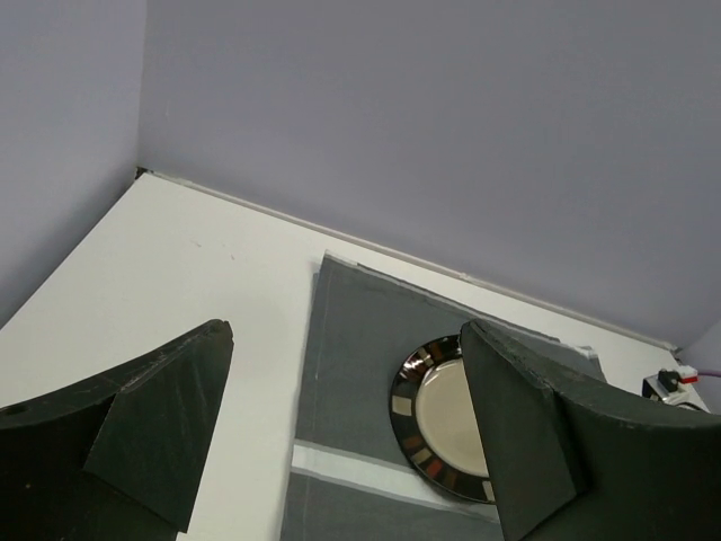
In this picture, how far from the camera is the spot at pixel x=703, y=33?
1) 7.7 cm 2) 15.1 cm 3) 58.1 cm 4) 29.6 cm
3) 58.1 cm

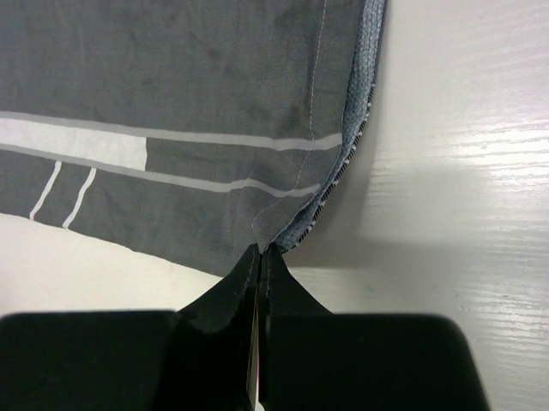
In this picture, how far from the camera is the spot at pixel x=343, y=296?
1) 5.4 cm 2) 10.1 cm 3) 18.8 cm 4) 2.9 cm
3) 18.8 cm

